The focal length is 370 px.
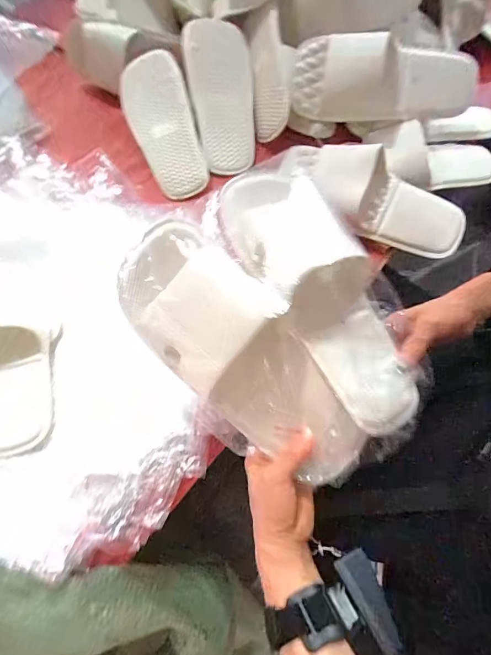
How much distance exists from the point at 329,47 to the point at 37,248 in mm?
474

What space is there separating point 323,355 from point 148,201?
1.207ft

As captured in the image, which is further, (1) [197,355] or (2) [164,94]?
(2) [164,94]

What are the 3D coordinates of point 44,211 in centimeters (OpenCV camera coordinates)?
(-27.2, -15.7, 50.2)

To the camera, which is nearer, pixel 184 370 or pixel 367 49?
pixel 184 370

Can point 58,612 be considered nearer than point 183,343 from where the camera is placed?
No

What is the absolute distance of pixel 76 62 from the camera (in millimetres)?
581

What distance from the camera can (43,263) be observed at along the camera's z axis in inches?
18.89

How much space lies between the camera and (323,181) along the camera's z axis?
0.525 m

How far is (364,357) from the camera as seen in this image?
1.163 feet

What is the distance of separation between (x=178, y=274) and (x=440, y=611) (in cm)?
37.4

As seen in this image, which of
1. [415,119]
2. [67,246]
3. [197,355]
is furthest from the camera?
[415,119]

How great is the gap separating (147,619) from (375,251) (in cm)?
52.6

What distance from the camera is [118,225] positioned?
50.1cm

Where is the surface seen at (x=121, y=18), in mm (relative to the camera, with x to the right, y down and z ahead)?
(-213, -530, 634)

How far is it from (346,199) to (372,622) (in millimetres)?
479

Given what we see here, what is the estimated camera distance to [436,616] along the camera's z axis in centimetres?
32.3

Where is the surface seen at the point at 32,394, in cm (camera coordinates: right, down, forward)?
(-23.8, 7.5, 41.4)

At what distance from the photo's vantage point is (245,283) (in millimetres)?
317

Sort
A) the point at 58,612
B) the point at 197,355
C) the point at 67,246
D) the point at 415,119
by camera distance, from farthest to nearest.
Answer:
the point at 415,119
the point at 67,246
the point at 58,612
the point at 197,355

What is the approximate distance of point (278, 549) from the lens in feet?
0.999

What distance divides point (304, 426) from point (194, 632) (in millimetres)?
252

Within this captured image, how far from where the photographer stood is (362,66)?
1.853ft
